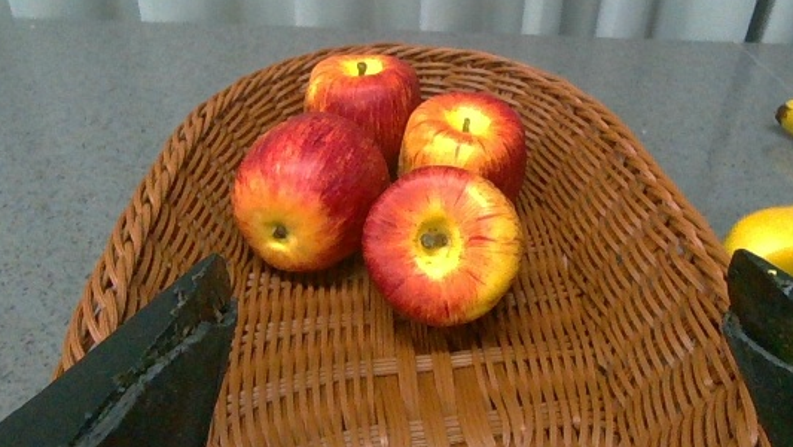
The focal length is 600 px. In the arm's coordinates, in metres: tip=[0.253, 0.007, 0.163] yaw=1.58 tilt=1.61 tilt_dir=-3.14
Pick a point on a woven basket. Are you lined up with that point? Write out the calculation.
Woven basket: pixel (594, 365)
Spot straight below the gripper: below the image
Offset right in the image ≈ 0.073 m
Offset up in the image ≈ 0.096 m
Image right, in the arm's axes = (cos(yaw), sin(yaw)) = (cos(1.58), sin(1.58)) = (-0.009, 1.000)
Image up, in the arm's axes = (-sin(yaw), cos(yaw)) = (-1.000, -0.009)
Move = offset right × image right + offset up × image up = 0.073 × (-0.009, 1.000) + 0.096 × (-1.000, -0.009) = (-0.097, 0.072) m
Goal = tip + move = (0.253, 0.007) + (-0.097, 0.072) = (0.156, 0.079) m
Length of the move = √((-0.097)² + 0.072²) = 0.121 m
Lined up (within 0.02 m)? 0.121 ≥ 0.02, so no
